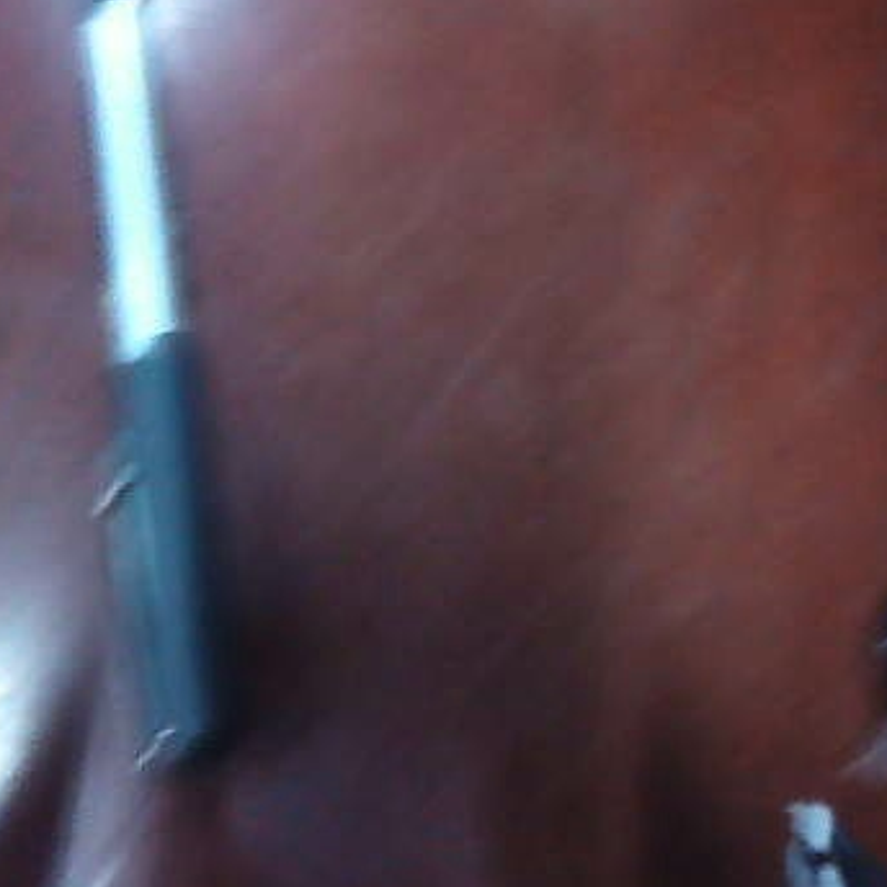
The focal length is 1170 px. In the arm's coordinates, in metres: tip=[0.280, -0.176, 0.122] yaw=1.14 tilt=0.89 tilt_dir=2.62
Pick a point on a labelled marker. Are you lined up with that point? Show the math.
Labelled marker: at (143, 362)
Where the gripper would land if it went straight down: (311, 826)
Error right in the picture ≈ -0.029 m
Error up in the picture ≈ 0.064 m
Picture right, in the arm's axes = (cos(yaw), sin(yaw)) = (cos(1.14), sin(1.14)) = (0.418, 0.909)
Picture up, in the arm's axes = (-sin(yaw), cos(yaw)) = (-0.909, 0.418)
Move = error right * picture right + error up * picture up = -0.029 * (0.418, 0.909) + 0.064 * (-0.909, 0.418) = (-0.070, 0.000) m
Goal = tip + move = (0.280, -0.176) + (-0.070, 0.000) = (0.210, -0.176) m
Length of the move = sqrt((-0.070)^2 + 0.000^2) = 0.070 m
Lined up (within 0.02 m)? 0.070 >= 0.02, so no
